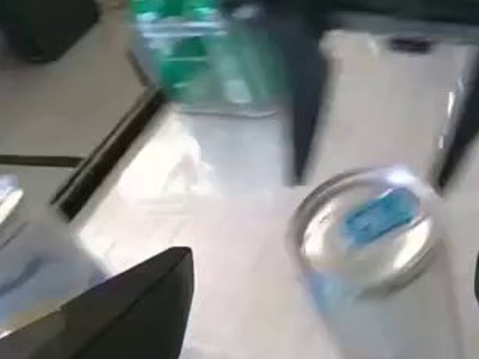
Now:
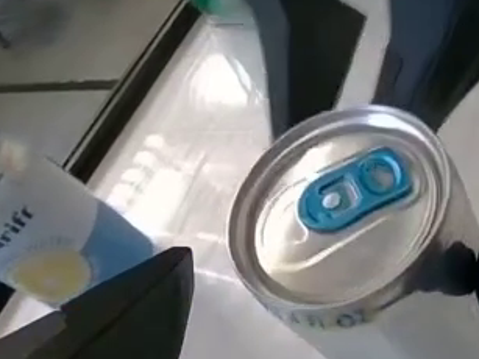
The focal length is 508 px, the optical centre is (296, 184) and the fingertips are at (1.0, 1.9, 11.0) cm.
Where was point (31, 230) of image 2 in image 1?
[41, 276]
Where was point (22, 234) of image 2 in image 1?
[33, 280]
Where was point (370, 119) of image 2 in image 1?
[382, 173]
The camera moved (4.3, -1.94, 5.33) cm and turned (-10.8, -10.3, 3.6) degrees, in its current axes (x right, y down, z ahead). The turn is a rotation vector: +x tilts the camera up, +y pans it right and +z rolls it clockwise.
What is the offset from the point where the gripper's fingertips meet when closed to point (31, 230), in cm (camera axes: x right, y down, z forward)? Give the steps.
Same point in image 1: (41, 276)
Lens distortion: small
Without the rotation = (41, 276) rotated by (10.8, 10.3, -3.6) degrees = (153, 188)
Disparity in x = 153 - 31 = 122 px
Pixels from centre = 153 - 296 = -143 px
Depth = (focal length * move right - pixels from centre * move ahead) / disparity = (508 * 4.3 - (-143) * 5.33) / 122 = (2184.4 - (-762.19)) / 122 = 2946.59 / 122 = 24.2 cm
Right of the camera = (x - centre x) * depth / focal length = (31 - 296) * 24.2 / 508 = -12.6 cm
Down from the camera = (y - centre y) * depth / focal length = (230 - 184) * 24.2 / 508 = 2.2 cm
From the fingertips = (right, down, depth) - fingertips = (-12.6, 2.2, 24.2) - (1.0, 1.9, 11.0) = (-13.6, 0.3, 13.2) cm
Between the fingers? no
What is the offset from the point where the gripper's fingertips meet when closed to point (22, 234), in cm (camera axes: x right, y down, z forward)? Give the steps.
Same point in image 1: (33, 280)
Lens distortion: small
Without the rotation = (33, 280) rotated by (10.8, 10.3, -3.6) degrees = (147, 192)
Disparity in x = 147 - 22 = 125 px
Pixels from centre = 147 - 296 = -149 px
Depth = (focal length * move right - pixels from centre * move ahead) / disparity = (508 * 4.3 - (-149) * 5.33) / 125 = (2184.4 - (-794.17)) / 125 = 2978.57 / 125 = 23.8 cm
Right of the camera ≈ -13.0 cm
Down from the camera ≈ 2.4 cm
From the fingertips = (right, down, depth) - fingertips = (-13.0, 2.4, 23.8) - (1.0, 1.9, 11.0) = (-14.0, 0.5, 12.8) cm
Between the fingers? no
